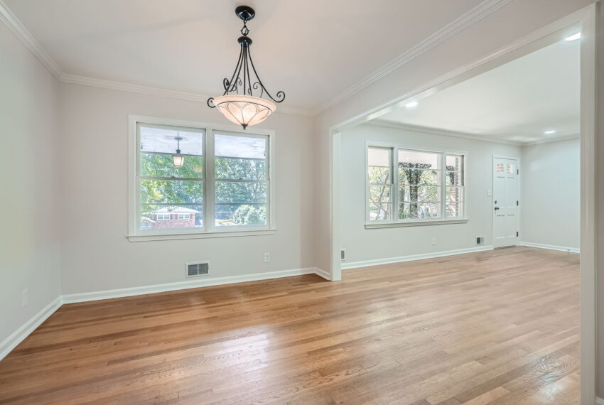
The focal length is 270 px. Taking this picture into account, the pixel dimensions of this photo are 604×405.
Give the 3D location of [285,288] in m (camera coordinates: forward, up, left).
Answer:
(3.76, -1.20, 0.23)

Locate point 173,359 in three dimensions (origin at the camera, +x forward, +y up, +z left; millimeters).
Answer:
(2084, -1214, 990)

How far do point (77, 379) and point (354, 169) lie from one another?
4383 millimetres

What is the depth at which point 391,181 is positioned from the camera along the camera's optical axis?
5.35m

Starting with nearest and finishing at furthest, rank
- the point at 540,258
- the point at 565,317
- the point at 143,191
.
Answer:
the point at 565,317, the point at 143,191, the point at 540,258

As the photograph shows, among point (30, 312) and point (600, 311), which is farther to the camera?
point (30, 312)

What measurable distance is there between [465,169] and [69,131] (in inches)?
282

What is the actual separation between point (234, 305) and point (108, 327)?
122 cm

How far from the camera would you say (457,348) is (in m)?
2.23

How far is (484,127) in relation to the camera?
5.50m

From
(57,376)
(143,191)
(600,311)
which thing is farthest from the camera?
(143,191)

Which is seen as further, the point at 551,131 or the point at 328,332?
the point at 551,131

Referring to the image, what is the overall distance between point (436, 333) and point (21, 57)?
4.49 meters

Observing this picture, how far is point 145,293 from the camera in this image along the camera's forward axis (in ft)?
11.6

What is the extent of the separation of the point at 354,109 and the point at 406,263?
3219 mm

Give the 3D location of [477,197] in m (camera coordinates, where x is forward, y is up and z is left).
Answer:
(6.30, 0.12, -4.08)

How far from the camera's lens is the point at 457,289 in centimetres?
368

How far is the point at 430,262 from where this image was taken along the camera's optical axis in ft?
17.3

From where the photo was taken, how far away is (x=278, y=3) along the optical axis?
6.66 ft

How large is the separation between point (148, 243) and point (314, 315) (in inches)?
92.9

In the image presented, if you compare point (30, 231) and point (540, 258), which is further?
point (540, 258)

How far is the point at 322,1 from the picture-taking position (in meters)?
2.02

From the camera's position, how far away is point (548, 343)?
7.55 feet
